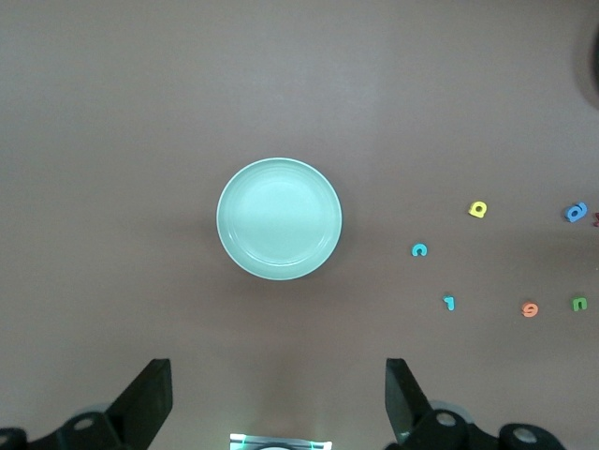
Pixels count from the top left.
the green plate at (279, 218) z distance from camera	60 cm.
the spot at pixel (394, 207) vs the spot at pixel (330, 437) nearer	The spot at pixel (394, 207).
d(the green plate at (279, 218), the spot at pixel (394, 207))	19 cm.
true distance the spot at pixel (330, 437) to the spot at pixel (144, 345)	39 cm.
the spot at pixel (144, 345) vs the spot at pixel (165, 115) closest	The spot at pixel (165, 115).
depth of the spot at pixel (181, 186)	59 cm.
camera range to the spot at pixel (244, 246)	60 cm.
